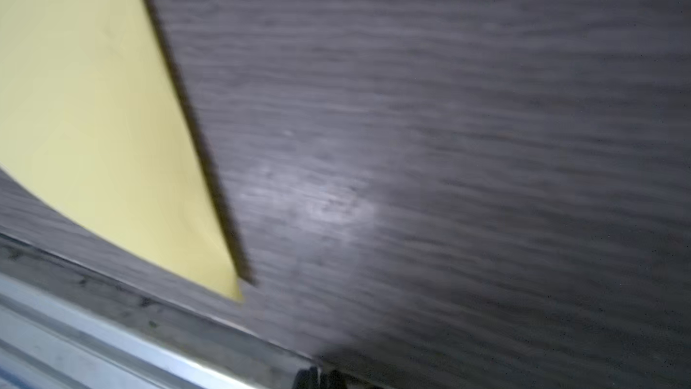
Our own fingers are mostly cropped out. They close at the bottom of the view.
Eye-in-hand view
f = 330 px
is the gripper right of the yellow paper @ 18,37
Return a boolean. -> true
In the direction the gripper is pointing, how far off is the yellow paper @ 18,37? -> 4.3 cm
